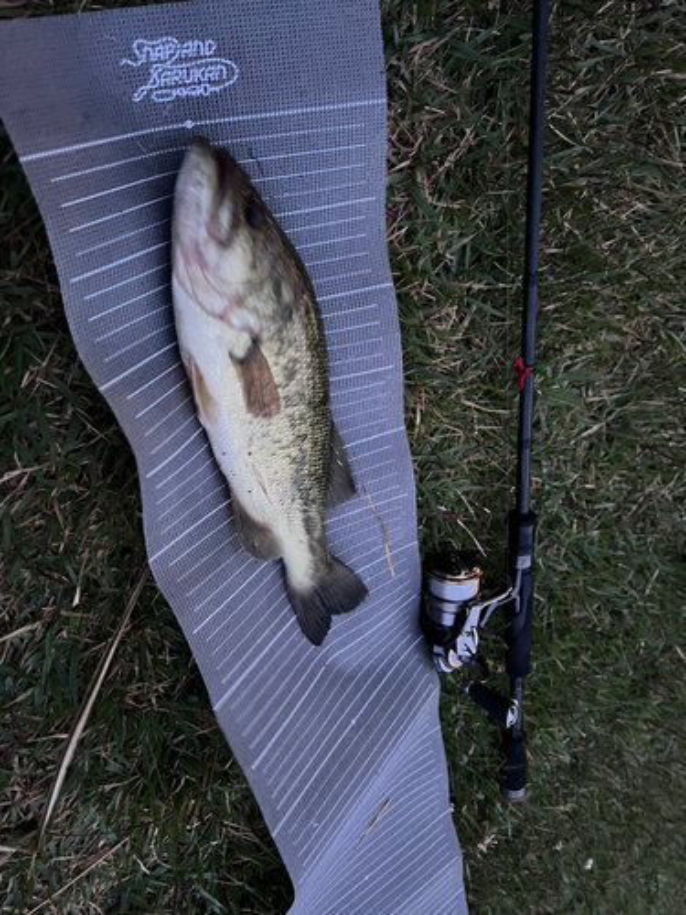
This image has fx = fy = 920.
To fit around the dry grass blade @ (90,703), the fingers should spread 0.006 m.
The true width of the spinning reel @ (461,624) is 0.074 m.
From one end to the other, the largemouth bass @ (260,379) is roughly 0.306 m.
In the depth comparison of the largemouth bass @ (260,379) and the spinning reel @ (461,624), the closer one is the largemouth bass.
